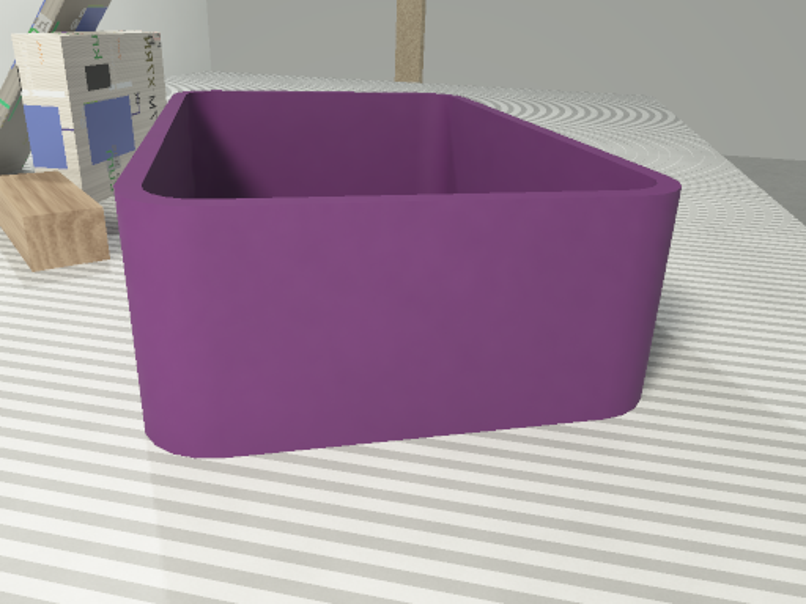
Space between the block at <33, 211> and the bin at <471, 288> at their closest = 3.6 cm
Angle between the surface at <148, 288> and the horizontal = 90°
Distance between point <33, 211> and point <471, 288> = 25.9 cm
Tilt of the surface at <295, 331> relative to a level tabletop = 90°
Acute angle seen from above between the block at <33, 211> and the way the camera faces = 38°
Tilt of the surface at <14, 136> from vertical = 36°
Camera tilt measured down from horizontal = 23°
